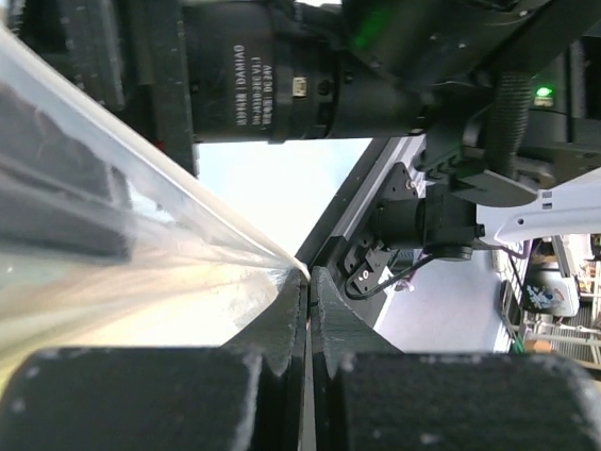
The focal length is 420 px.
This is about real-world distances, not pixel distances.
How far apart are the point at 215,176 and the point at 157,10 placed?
244 mm

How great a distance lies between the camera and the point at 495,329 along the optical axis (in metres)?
0.833

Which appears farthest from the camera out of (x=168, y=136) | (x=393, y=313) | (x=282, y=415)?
(x=393, y=313)

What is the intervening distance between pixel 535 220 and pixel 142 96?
367 mm

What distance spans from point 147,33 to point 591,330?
4.467m

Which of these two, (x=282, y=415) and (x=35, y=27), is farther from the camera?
(x=35, y=27)

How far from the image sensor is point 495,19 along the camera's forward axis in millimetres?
119

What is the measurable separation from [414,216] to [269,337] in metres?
0.426

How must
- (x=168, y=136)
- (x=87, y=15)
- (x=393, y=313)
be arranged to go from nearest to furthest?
(x=87, y=15)
(x=168, y=136)
(x=393, y=313)

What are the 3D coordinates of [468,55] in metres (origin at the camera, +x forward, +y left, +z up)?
(0.137, -0.056, 0.057)

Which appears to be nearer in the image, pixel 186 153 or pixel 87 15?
pixel 87 15

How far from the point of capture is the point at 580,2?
0.402ft

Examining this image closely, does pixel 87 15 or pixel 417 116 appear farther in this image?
pixel 417 116

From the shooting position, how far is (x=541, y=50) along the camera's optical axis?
0.142 metres

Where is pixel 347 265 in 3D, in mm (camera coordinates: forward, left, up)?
(472, -53, -45)

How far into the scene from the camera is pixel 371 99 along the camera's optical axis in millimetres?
168

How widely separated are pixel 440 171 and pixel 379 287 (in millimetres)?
337

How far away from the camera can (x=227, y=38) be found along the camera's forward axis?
5.81 inches

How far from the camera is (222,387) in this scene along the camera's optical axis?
3.3 cm

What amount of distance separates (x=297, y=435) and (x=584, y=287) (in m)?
4.500

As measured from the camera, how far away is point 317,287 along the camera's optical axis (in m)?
0.120

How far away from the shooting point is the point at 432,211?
46.2 centimetres

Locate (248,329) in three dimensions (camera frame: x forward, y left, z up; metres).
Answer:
(0.090, 0.011, -0.023)
